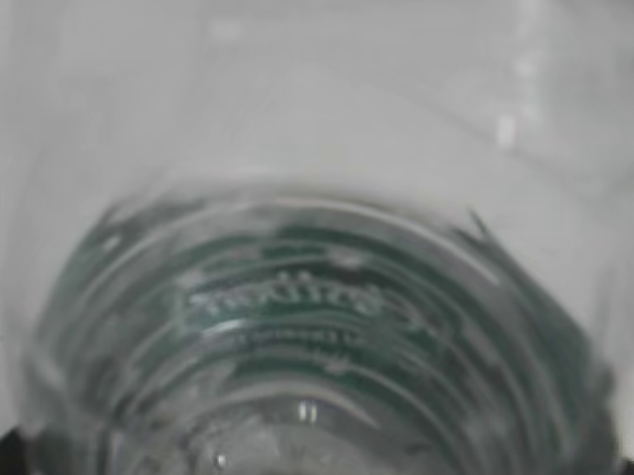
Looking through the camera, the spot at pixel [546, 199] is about 27.4 cm away.
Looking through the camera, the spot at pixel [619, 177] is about 29.1 cm away.
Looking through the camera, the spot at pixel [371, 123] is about 31.4 cm away.
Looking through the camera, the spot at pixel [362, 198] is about 26.5 cm away.
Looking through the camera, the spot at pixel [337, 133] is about 30.5 cm away.
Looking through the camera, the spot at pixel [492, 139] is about 31.0 cm away.
